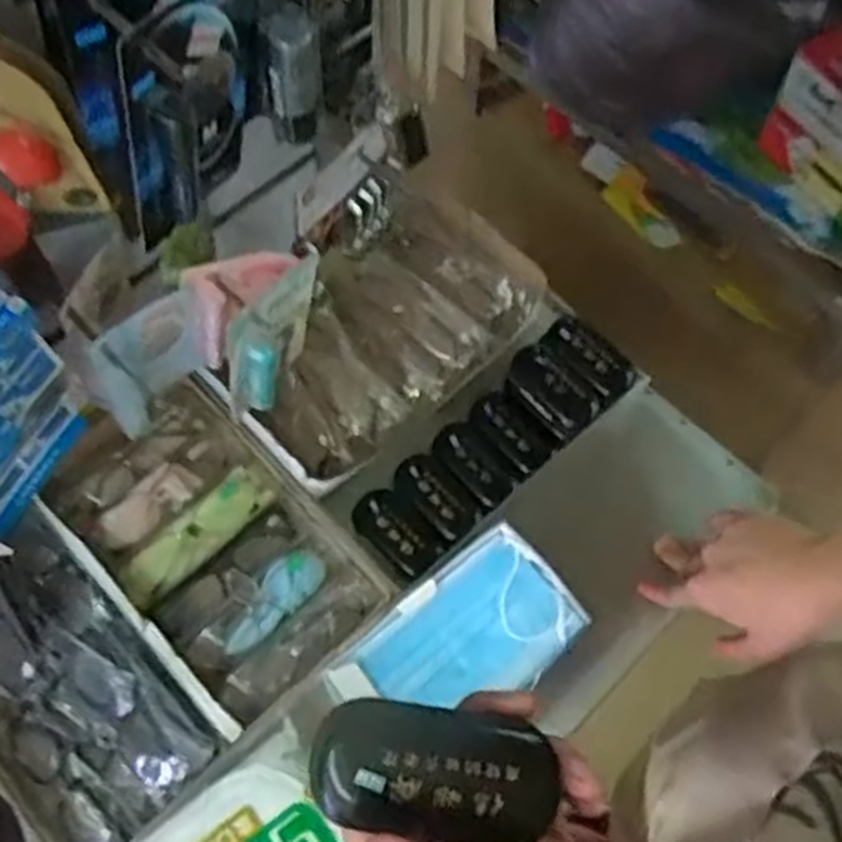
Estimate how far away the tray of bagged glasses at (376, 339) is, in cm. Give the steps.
Opposite edges: (485, 222), (288, 469)
Physical size ≈ 28.3 cm
Size in the image = √((485 - 288)² + (469 - 222)²) = 316 px
Focal length ≈ 890 px
Distance = focal length × physical size / size in the image = 890 × 28.3 / 316 = 79.7 cm
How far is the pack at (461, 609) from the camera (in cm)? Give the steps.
Opposite edges: (341, 699), (532, 547)
Physical size ≈ 18.1 cm
Size in the image = √((532 - 341)² + (699 - 547)²) = 244 px
Distance = focal length × physical size / size in the image = 890 × 18.1 / 244 = 66.0 cm
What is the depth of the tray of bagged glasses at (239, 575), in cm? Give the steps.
Opposite edges: (92, 421), (323, 659)
Physical size ≈ 26.8 cm
Size in the image = √((323 - 92)² + (659 - 421)²) = 332 px
Distance = focal length × physical size / size in the image = 890 × 26.8 / 332 = 71.8 cm
